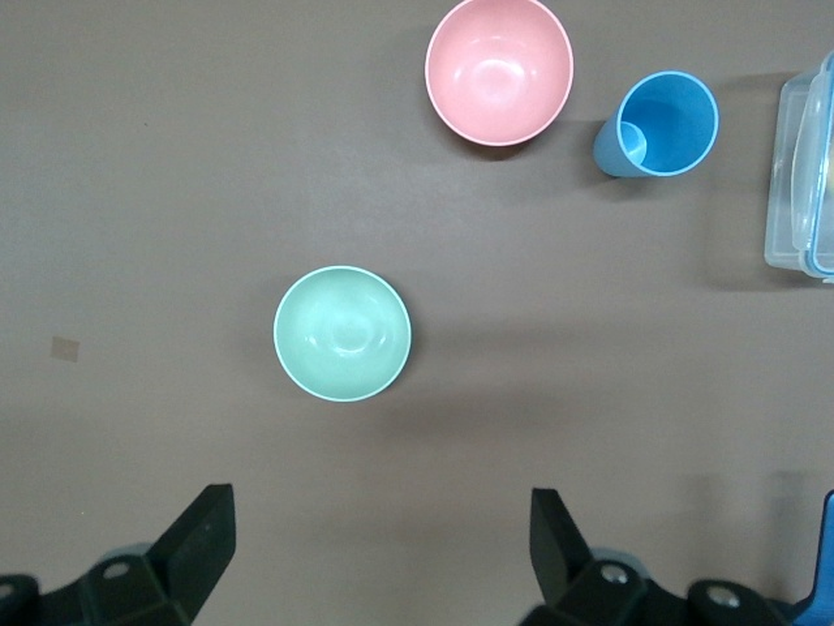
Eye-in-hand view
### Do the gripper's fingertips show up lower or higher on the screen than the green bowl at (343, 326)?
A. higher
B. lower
B

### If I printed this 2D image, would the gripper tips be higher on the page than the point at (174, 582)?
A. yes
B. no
A

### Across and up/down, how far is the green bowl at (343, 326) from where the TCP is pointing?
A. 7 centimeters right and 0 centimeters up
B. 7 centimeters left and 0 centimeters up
B

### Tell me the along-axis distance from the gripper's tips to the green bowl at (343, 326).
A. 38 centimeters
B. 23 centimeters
A

